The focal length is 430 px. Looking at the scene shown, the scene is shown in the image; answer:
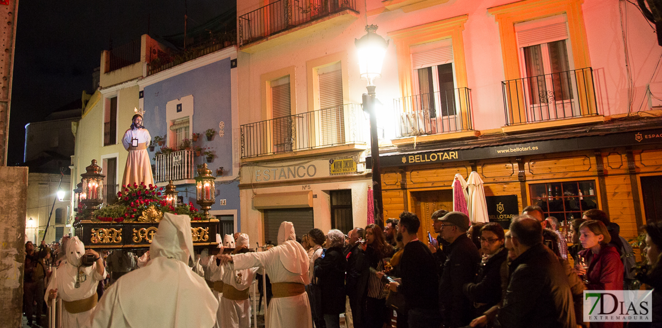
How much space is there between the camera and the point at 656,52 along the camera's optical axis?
8.82m

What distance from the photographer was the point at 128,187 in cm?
600

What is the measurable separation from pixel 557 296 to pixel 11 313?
457cm

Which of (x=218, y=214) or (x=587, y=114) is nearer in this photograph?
(x=587, y=114)

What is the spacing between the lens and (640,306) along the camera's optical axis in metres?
4.00

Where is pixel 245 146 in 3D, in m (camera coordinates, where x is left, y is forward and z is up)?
(2.90, 14.42, 0.60)

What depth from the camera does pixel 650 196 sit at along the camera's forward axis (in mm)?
8703

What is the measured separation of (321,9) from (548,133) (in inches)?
298

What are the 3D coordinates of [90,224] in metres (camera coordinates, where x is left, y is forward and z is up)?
(2.88, 5.09, -0.73)

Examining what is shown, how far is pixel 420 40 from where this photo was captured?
37.3 feet

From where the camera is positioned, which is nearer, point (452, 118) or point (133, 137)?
point (133, 137)

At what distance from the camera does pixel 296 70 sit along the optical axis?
44.7 feet

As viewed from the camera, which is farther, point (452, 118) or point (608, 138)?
point (452, 118)

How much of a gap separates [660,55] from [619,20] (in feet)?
3.62

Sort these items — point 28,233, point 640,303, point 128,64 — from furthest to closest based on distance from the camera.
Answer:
1. point 28,233
2. point 128,64
3. point 640,303

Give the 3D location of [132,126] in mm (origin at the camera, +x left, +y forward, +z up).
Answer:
(3294, 7062, 619)

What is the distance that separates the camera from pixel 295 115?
43.3ft

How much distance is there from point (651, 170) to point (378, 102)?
5.82 meters

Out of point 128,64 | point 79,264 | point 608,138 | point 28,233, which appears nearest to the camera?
point 79,264

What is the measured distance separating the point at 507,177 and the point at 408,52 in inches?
166

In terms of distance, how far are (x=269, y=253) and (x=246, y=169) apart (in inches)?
366

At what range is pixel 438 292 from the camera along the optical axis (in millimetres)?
4574

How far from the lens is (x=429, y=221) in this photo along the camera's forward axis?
10992 mm
